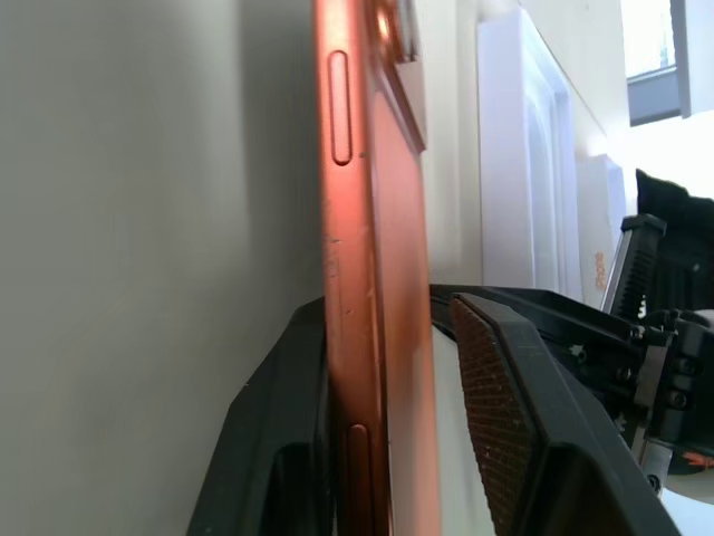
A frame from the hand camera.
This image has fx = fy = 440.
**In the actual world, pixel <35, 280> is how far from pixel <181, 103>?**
I get 0.043 metres.

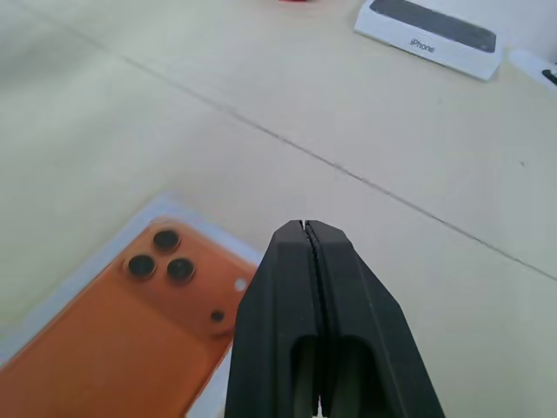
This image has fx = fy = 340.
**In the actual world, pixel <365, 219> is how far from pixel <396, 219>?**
I get 0.020 metres.

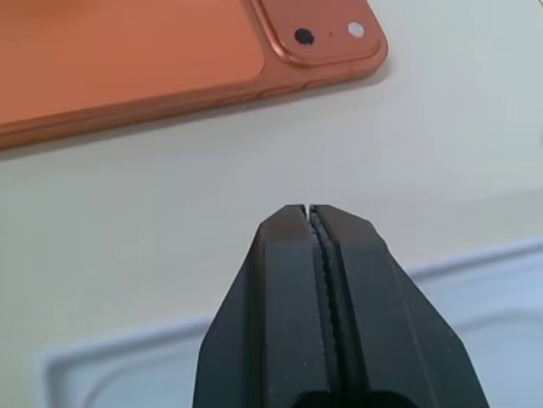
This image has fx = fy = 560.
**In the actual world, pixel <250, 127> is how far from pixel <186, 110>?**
I get 0.024 metres.

